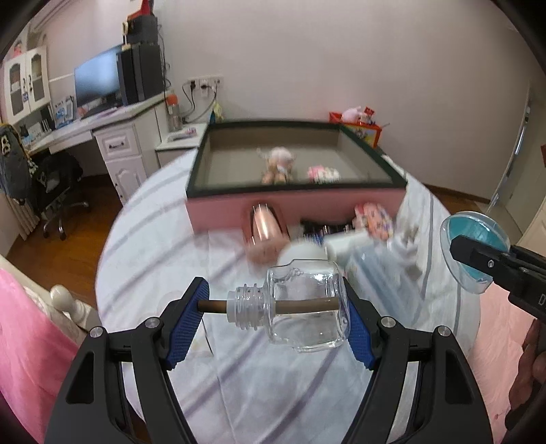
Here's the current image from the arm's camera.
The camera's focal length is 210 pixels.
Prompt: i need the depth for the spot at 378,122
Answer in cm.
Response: Approx. 130.3 cm

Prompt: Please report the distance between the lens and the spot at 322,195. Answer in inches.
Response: Approx. 9.0 in

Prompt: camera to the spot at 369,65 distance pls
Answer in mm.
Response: Approx. 1005 mm

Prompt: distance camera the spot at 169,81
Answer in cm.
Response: Approx. 108.8 cm

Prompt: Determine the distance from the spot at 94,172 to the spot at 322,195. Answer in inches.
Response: Approx. 90.0 in

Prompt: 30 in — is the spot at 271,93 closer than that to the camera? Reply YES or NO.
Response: NO

